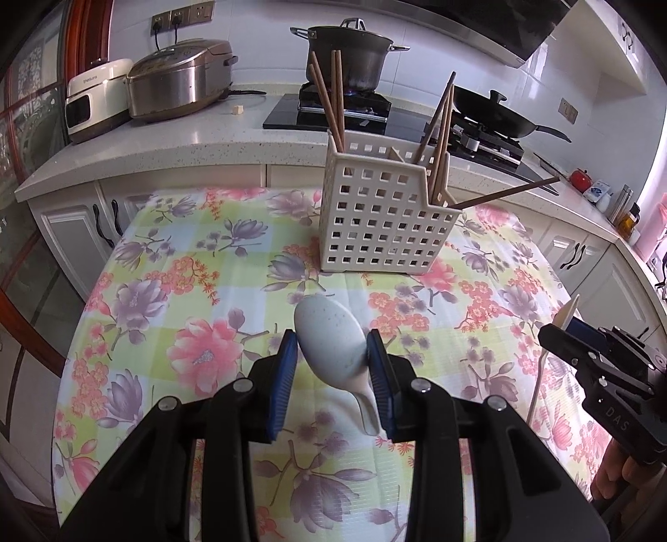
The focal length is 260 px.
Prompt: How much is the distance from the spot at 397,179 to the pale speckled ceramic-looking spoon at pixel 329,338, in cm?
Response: ~16.8 cm

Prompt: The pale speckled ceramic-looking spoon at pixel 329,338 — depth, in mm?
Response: That's 110 mm.

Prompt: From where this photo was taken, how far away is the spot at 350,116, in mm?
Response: Approximately 513 mm.

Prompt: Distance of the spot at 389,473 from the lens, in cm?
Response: Somewhere near 16.3 cm.

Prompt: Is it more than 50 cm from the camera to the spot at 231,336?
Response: No.

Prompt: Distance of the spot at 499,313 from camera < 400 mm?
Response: Yes.

